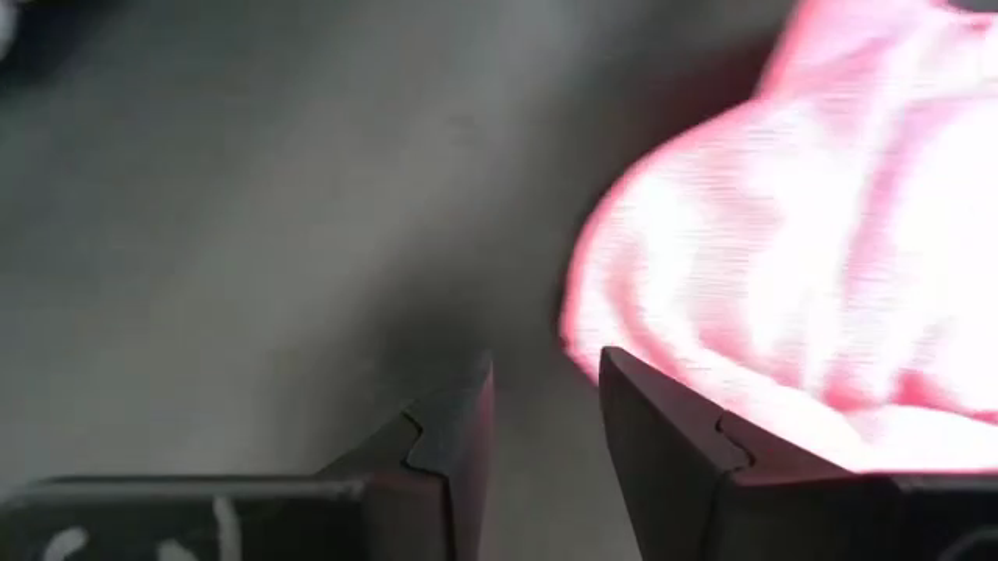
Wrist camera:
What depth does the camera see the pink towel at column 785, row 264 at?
About 18.6 cm.
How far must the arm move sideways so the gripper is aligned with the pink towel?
Right 9.4 cm.
